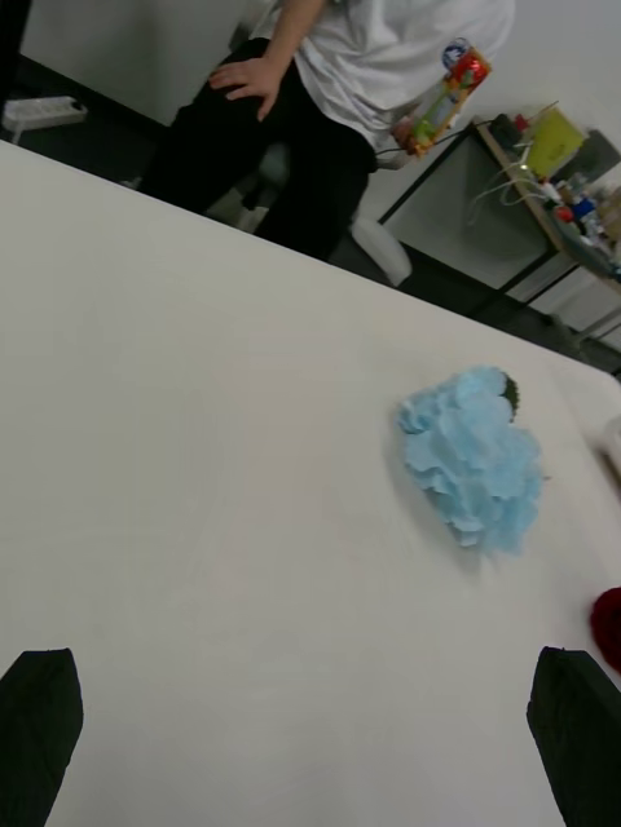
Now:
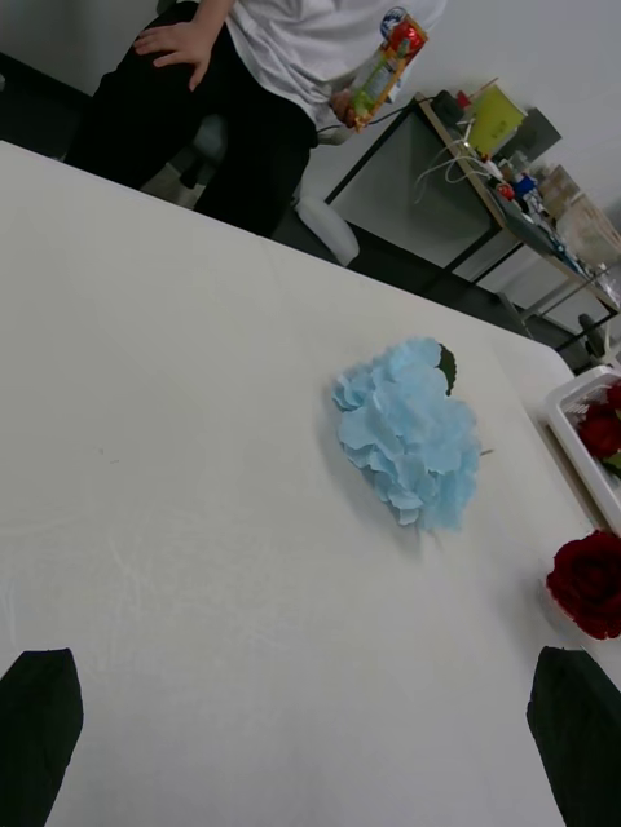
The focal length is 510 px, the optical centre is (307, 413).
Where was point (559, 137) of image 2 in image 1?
[619, 159]
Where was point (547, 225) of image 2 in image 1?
[606, 247]
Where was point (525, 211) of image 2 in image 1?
[584, 233]
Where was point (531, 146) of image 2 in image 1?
[591, 168]
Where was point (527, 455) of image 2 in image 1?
[584, 483]
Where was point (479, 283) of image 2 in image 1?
[531, 304]
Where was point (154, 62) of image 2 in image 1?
[227, 96]
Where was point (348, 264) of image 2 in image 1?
[400, 284]
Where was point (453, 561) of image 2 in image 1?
[511, 585]
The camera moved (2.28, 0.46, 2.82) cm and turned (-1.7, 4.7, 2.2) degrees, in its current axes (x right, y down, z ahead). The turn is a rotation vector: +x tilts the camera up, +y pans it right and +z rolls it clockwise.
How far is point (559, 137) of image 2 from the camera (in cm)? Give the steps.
In image 1: (619, 159)
Lens distortion: small
Without the rotation = (619, 159) rotated by (1.7, -4.7, -2.2) degrees = (559, 141)
Parallax in y = 141 − 137 = 4 px, too small to triangulate
Depth ≈ 241.5 cm
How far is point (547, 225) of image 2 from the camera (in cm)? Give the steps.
In image 1: (606, 247)
Lens distortion: small
Without the rotation = (606, 247) rotated by (1.7, -4.7, -2.2) degrees = (548, 227)
Parallax in y = 227 − 225 = 2 px, too small to triangulate
Depth ≈ 244.4 cm
